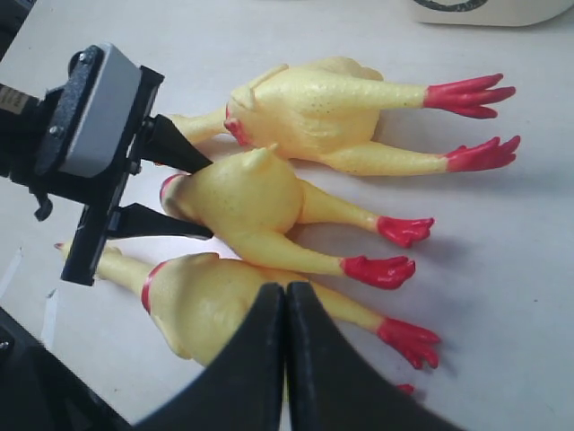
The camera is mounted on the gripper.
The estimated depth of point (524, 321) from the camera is 27.5 centimeters.
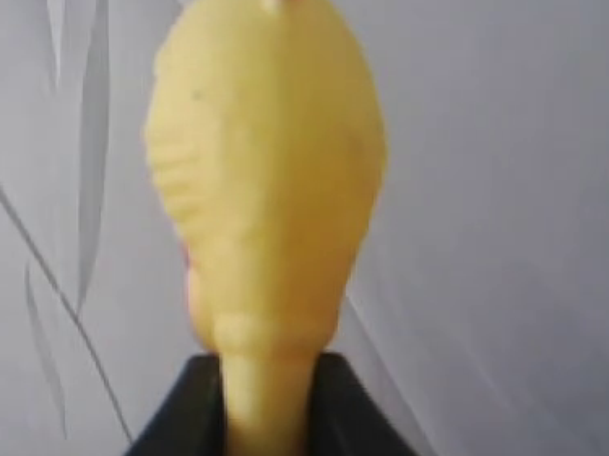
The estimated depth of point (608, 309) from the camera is 37.0 centimeters.
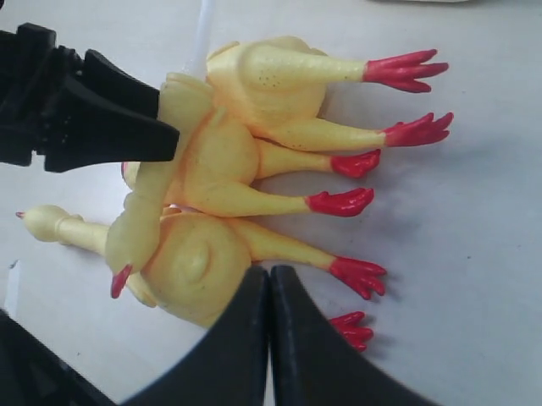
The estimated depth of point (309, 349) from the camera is 7.5 centimeters.
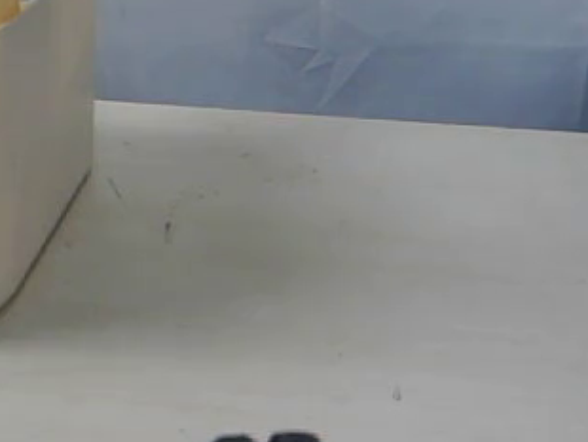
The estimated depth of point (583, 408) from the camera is 41.8 centimeters.
